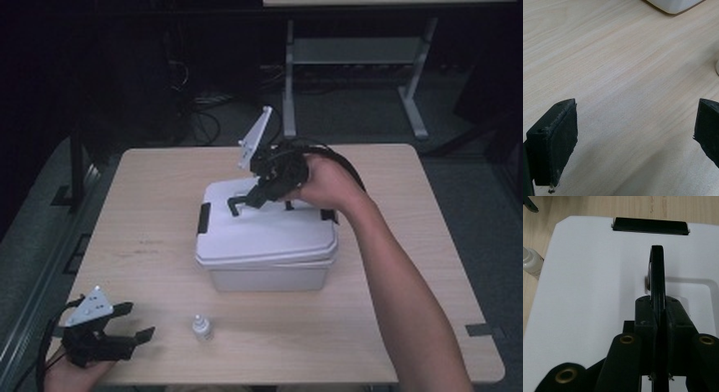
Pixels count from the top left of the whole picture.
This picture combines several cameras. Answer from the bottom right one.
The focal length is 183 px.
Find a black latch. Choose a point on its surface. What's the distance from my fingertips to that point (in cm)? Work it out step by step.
Where the fingertips would meet: pixel (651, 307), depth ~ 11.2 cm
Black latch: pixel (651, 224), depth ~ 16.8 cm
Ahead = object depth - fingertip depth = 16.8 - 11.2 = 5.6 cm
Right of the fingertips ~ 0.4 cm
Down from the fingertips ~ -7.3 cm
Distance = sqrt(ahead**2 + right**2 + down**2) = sqrt(5.6**2 + 0.4**2 + (-7.3)**2) = 9.2 cm
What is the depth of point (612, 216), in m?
0.32
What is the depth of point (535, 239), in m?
0.31
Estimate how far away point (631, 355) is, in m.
0.06
